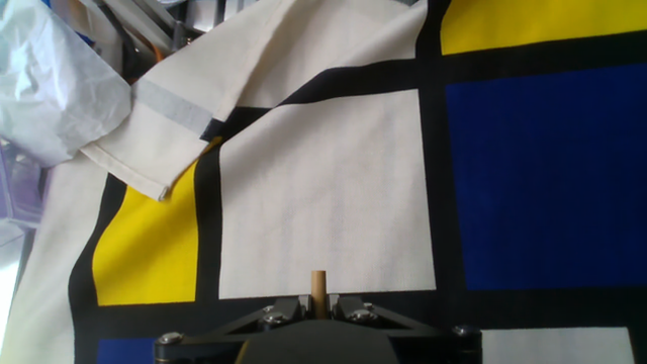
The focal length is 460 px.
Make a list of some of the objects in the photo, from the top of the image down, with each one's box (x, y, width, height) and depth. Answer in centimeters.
1. white plastic bag: [0, 0, 131, 167]; 35.5 cm
2. purple plastic container: [0, 140, 42, 106]; 37.8 cm

